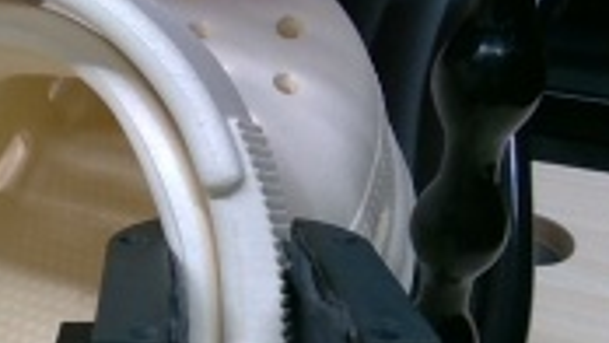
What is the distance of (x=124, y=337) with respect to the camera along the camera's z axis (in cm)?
7.5

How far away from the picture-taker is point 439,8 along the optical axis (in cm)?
27.0

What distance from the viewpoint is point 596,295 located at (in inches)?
15.72

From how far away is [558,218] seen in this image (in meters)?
0.455

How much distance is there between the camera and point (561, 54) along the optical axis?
121.3cm

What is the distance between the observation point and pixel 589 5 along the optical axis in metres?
1.331

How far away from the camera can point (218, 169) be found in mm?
96

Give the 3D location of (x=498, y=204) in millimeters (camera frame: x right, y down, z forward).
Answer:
(31, 6, 134)

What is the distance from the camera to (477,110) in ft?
0.400

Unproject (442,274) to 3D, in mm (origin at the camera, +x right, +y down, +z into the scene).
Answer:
(24, 18, 139)

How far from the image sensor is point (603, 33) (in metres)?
1.247

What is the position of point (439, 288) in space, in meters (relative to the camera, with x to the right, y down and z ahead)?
(0.023, 0.021, 0.141)
